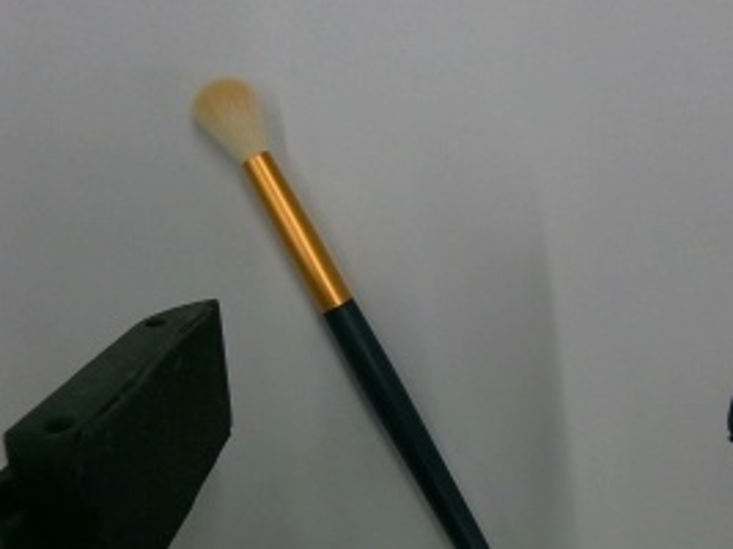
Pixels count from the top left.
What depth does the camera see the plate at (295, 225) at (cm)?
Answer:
not in this picture
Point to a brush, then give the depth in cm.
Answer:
(347, 325), 12.7 cm
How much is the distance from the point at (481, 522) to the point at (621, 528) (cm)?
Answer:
3.7 cm
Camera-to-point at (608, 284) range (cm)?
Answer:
14.2 cm
